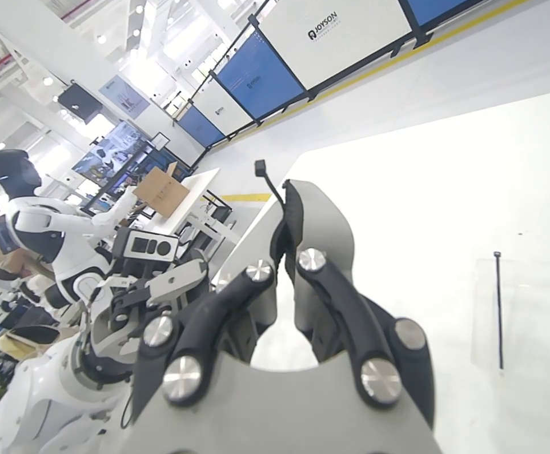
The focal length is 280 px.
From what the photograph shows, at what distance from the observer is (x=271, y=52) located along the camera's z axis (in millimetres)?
2707

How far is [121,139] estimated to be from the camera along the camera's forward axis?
4608 millimetres

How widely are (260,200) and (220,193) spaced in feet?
3.46

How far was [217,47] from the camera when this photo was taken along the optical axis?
5675 millimetres

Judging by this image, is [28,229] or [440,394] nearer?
[440,394]

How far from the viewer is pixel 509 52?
1.21m

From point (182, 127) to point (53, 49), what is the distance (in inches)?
88.83

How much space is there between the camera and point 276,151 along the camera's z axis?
264.3 cm

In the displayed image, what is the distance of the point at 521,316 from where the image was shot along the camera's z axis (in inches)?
8.64

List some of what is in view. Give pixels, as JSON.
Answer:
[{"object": "zip tie", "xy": [261, 167]}]

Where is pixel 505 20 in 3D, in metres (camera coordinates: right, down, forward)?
(1.398, -1.246, 1.355)

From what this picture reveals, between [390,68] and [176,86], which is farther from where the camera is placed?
[176,86]

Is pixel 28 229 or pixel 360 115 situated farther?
pixel 360 115

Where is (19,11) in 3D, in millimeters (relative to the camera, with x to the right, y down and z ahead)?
(-3974, -3377, 3910)

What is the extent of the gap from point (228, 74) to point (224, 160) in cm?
118.5

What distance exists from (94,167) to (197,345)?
554.2cm

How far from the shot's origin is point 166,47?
556.3 cm

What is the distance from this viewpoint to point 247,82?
127.17 inches
